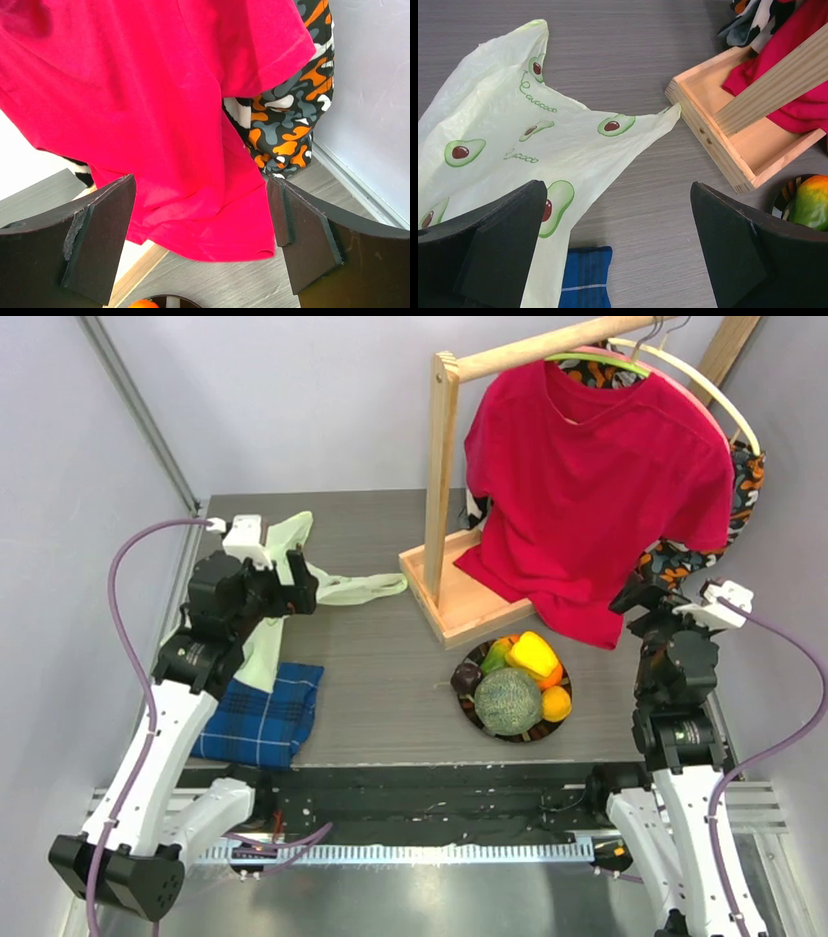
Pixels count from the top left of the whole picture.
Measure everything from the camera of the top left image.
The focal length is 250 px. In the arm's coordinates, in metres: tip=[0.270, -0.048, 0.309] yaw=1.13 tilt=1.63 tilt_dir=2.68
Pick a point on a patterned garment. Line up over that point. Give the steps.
Patterned garment: pixel (288, 122)
Where the gripper would land: (269, 302)
Offset right in the image ≈ 0.087 m
Offset up in the image ≈ 0.236 m
Image right, in the arm's axes = (cos(yaw), sin(yaw)) = (cos(1.13), sin(1.13)) = (0.427, 0.904)
Image up, in the arm's axes = (-sin(yaw), cos(yaw)) = (-0.904, 0.427)
Move = offset right × image right + offset up × image up = 0.087 × (0.427, 0.904) + 0.236 × (-0.904, 0.427) = (-0.176, 0.179) m
Goal = tip + move = (0.270, -0.048) + (-0.176, 0.179) = (0.094, 0.131) m
Length of the move = √((-0.176)² + 0.179²) = 0.251 m
Lined up before the move (within 0.02 m)? 0.251 ≥ 0.02, so no
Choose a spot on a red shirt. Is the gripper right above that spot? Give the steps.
Red shirt: pixel (200, 183)
Where the gripper would land: (269, 302)
Offset right in the image ≈ -0.074 m
Offset up in the image ≈ 0.161 m
Image right, in the arm's axes = (cos(yaw), sin(yaw)) = (cos(1.13), sin(1.13)) = (0.427, 0.904)
Image up, in the arm's axes = (-sin(yaw), cos(yaw)) = (-0.904, 0.427)
Move = offset right × image right + offset up × image up = -0.074 × (0.427, 0.904) + 0.161 × (-0.904, 0.427) = (-0.177, 0.002) m
Goal = tip + move = (0.270, -0.048) + (-0.177, 0.002) = (0.093, -0.046) m
Length of the move = √((-0.177)² + 0.002²) = 0.177 m
Lined up (within 0.02 m)? 0.177 ≥ 0.02, so no
